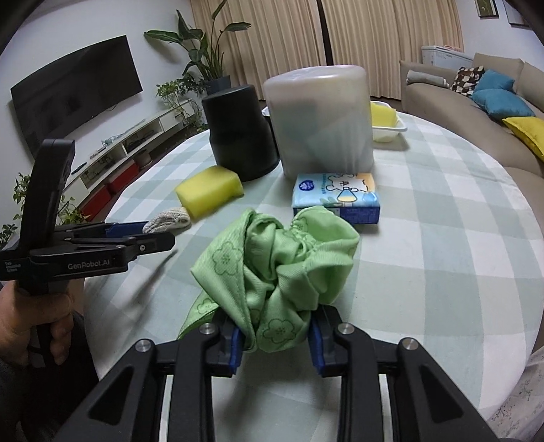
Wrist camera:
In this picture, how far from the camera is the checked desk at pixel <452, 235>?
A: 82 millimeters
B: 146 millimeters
B: 146 millimeters
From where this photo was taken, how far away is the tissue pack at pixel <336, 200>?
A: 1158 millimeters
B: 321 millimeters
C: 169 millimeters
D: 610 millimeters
C: 169 millimeters
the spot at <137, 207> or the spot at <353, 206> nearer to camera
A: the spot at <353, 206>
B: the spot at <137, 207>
A: the spot at <353, 206>
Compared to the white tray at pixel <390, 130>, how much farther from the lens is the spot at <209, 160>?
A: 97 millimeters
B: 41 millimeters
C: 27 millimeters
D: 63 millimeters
A: 97 millimeters
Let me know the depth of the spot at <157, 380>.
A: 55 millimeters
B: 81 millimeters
A: 55 millimeters
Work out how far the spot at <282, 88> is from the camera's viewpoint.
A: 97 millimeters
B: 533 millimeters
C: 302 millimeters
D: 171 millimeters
D: 171 millimeters
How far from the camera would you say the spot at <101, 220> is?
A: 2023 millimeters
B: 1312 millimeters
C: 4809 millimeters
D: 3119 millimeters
B: 1312 millimeters
